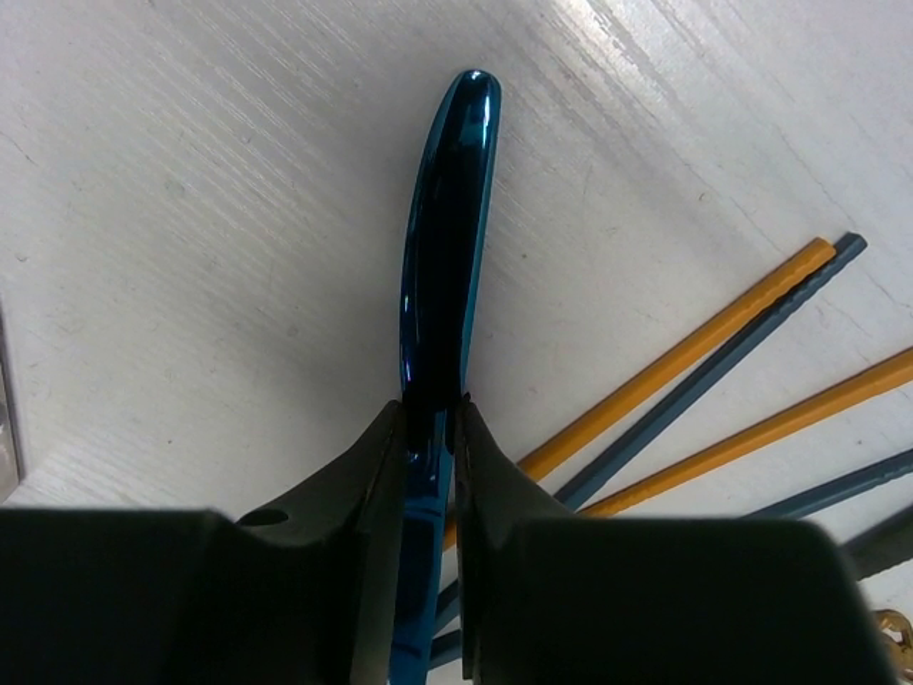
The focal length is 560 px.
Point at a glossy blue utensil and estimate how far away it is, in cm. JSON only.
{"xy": [445, 234], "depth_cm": 12.0}
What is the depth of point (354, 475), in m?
0.09
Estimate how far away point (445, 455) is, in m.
0.14
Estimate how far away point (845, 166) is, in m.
0.12
